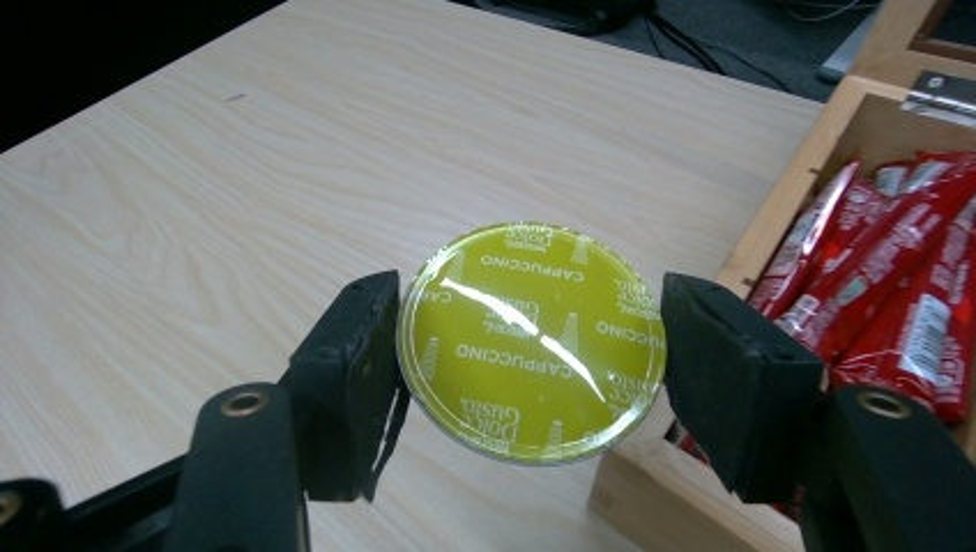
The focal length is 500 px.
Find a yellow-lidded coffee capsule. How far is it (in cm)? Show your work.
Location: (530, 332)
Edge pixels: (399, 343), (664, 343)
Span in the image = 664 − 399 = 265 px
Physical span ≈ 4.9 cm
Distance from the camera = focal length × physical span ÷ span in the image = 500 × 4.9 ÷ 265 = 9.2 cm
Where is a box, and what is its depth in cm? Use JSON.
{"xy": [661, 500], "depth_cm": 14.6}
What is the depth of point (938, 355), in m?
0.158
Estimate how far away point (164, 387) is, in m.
0.255
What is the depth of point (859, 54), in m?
0.240
